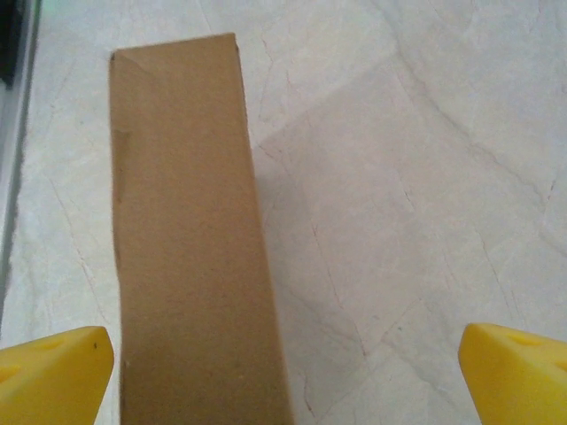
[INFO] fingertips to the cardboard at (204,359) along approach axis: 0.3 inches
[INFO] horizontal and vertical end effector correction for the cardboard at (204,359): left by 1.0 inches, down by 0.5 inches
